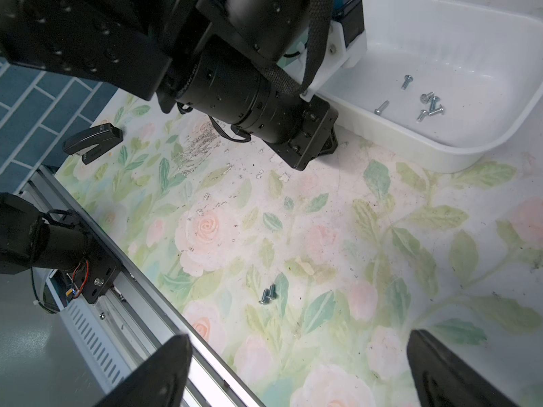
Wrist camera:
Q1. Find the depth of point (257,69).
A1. 17.0 centimetres.

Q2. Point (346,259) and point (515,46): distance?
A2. 29.5 centimetres.

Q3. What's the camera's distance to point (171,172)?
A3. 43.2 centimetres.

